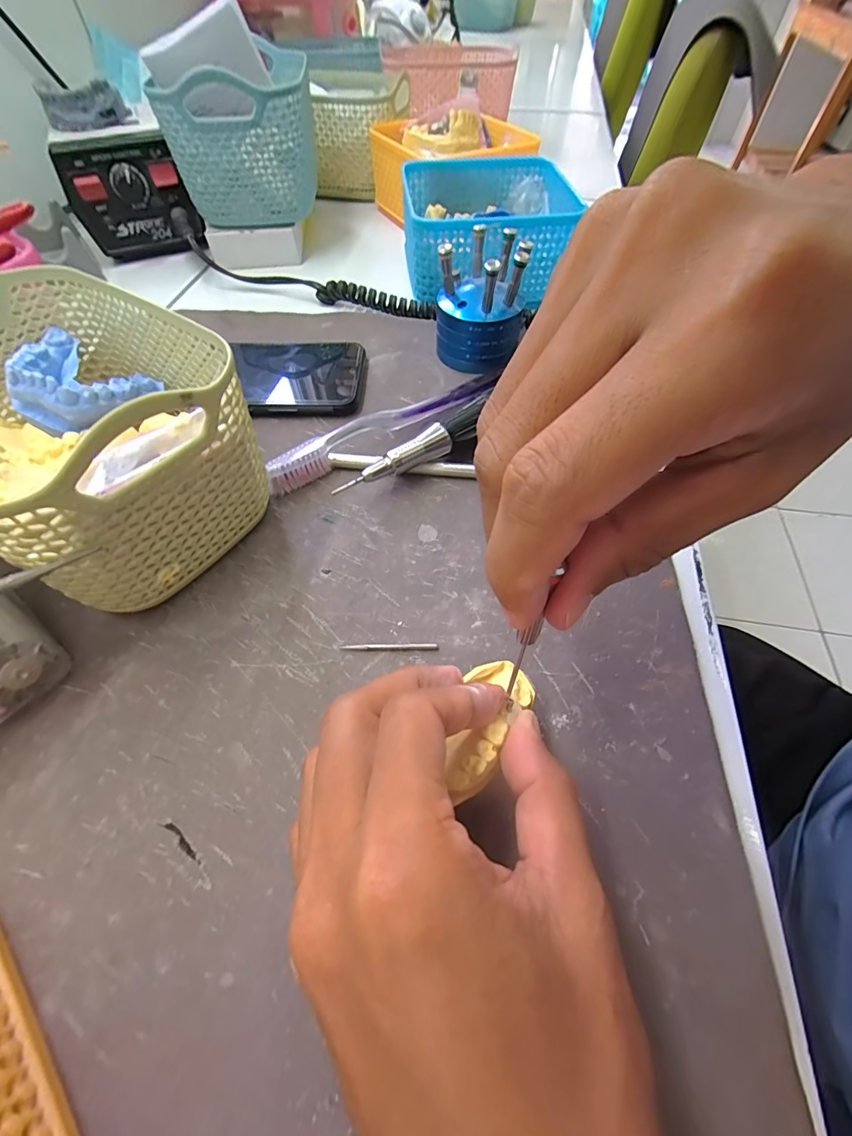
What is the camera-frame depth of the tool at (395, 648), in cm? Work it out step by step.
Opposite edges: (340, 647), (439, 647)
Actual size across the view ≈ 4.3 cm
Size in pixels = 439 - 340 = 99 px
Focal length ≈ 430 px
Depth = focal length · actual size / size in pixels = 430 · 4.3 / 99 = 18.7 cm
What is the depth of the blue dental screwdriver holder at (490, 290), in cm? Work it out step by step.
Opposite edges: (484, 224), (469, 373)
Actual size across the view ≈ 10.1 cm
Size in pixels = √((484 - 469)² + (373 - 224)²) = 150 px
Depth = focal length · actual size / size in pixels = 430 · 10.1 / 150 = 29.0 cm
